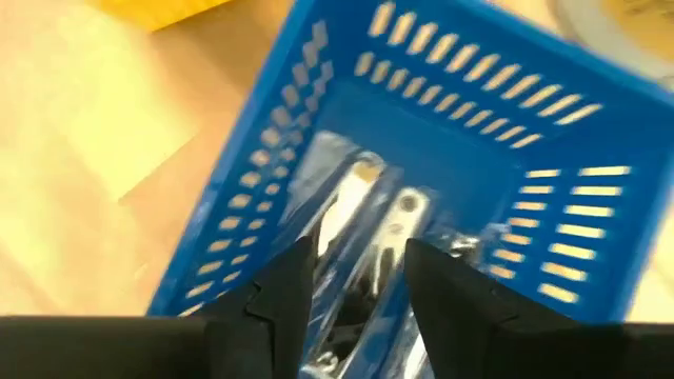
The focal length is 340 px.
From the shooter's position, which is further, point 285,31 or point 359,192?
point 359,192

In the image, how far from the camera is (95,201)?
0.452 feet

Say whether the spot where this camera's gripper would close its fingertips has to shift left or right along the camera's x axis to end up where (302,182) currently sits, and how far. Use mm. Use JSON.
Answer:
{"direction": "left", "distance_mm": 23}

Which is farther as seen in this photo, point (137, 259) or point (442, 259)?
point (137, 259)

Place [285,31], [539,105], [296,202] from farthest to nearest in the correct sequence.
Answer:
[296,202]
[539,105]
[285,31]

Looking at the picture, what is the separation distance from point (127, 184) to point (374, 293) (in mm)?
109

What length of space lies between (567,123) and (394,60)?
0.201 ft

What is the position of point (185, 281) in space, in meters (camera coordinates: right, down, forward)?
(-0.038, 0.023, 0.087)

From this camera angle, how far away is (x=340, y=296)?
0.133 metres

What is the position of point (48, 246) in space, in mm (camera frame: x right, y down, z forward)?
(-115, 22, 136)

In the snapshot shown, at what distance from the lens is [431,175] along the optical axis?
0.467 feet

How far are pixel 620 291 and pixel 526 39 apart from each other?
0.072 meters

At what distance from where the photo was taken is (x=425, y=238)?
13.8 cm

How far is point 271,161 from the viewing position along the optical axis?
11.0 centimetres

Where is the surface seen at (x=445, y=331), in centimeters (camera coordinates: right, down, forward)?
(2.6, 3.3, 7.9)

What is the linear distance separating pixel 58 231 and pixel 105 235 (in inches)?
0.74

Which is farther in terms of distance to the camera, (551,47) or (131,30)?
(131,30)

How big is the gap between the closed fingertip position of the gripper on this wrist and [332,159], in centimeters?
4.4

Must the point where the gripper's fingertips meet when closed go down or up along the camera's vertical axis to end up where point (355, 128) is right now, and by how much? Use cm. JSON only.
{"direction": "up", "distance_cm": 4.4}

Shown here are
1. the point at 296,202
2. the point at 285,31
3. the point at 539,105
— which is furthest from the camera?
the point at 296,202

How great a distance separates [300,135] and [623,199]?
0.104 metres

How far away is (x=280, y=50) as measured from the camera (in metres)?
0.087

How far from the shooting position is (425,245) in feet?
0.328

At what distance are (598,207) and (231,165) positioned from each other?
0.111 metres

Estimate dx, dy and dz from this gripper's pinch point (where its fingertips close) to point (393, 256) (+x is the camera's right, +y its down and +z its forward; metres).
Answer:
(0.013, 0.007, 0.026)

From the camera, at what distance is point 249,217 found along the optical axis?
111 mm

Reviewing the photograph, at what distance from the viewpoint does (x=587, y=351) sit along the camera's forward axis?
1.69 inches
